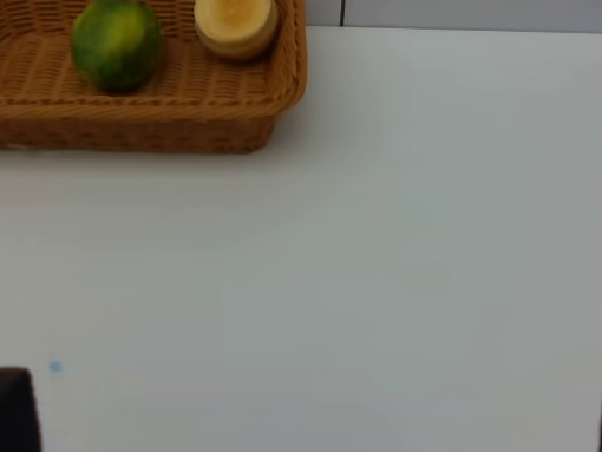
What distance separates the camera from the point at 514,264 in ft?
1.54

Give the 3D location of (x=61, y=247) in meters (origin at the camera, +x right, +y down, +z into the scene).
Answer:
(-0.158, 0.014, 0.473)

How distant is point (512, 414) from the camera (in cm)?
39.8

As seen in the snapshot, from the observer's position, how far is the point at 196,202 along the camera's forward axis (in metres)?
0.50

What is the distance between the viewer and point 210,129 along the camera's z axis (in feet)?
1.63

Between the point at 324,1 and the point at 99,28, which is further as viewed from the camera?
the point at 324,1

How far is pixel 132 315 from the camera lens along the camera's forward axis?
43.8 cm

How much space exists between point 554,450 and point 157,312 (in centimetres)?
23.9

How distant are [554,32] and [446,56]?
0.11 meters

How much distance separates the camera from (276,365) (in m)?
0.42

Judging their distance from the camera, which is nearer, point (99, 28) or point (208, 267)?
point (208, 267)

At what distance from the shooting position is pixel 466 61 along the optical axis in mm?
617

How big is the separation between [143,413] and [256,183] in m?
0.19

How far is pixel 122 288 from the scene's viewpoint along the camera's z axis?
45.1 centimetres

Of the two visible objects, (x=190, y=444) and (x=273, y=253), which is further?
(x=273, y=253)

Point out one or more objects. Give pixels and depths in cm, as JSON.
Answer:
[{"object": "tan basket", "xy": [110, 122], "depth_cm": 48.6}, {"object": "peach-like fruit", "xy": [235, 13], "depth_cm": 56.1}, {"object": "green fruit", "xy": [117, 41], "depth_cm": 53.3}]

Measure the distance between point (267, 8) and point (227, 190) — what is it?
0.514 ft

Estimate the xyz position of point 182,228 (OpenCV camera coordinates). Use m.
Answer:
(-0.081, 0.002, 0.486)
